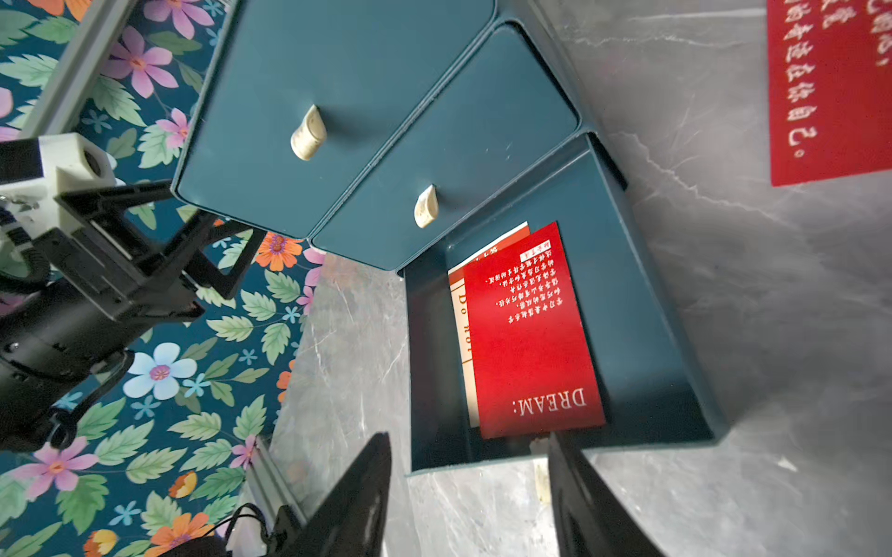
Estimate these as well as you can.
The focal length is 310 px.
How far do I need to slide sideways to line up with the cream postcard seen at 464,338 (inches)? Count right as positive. 0.3
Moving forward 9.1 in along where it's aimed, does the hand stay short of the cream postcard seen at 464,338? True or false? false
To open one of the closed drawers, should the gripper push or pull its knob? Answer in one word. Pull
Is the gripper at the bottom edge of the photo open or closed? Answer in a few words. It is open.
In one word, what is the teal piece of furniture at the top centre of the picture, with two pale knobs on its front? Drawers
